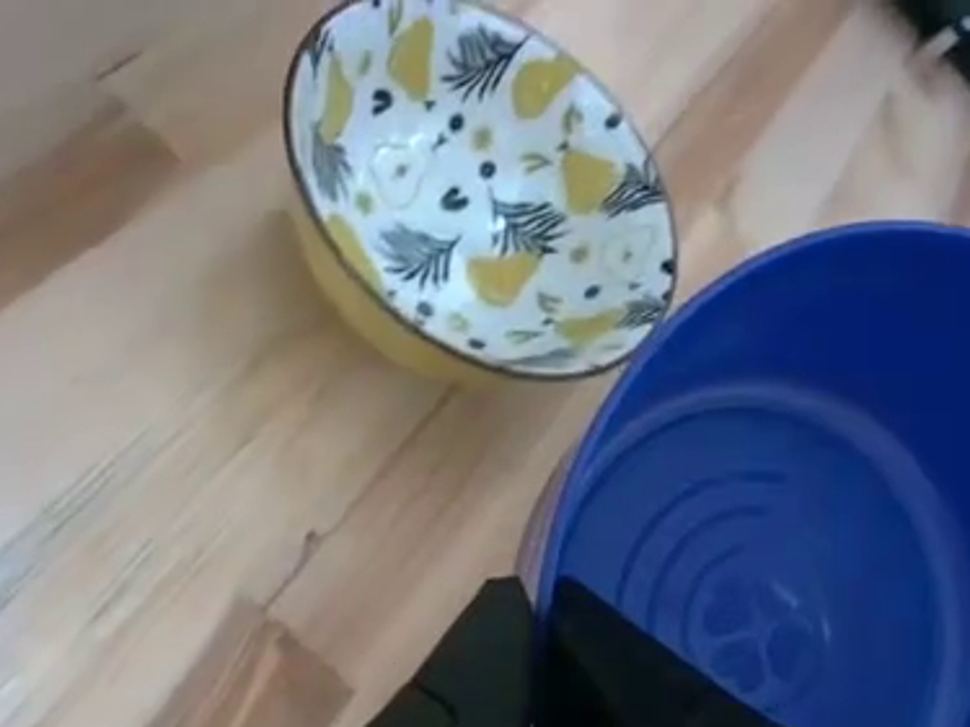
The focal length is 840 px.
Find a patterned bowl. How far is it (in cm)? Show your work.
Pixel: (482, 216)
Endpoints: (301, 190), (663, 190)
Size in the image = 663 - 301 = 362 px
Physical size ~ 11.0 cm
Distance = focal length * physical size / size in the image = 840 * 11.0 / 362 = 25.5 cm
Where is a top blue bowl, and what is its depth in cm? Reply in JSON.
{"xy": [901, 503], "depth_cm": 15.0}
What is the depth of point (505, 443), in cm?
26.8
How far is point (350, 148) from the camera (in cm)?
25.1
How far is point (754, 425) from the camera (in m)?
0.145
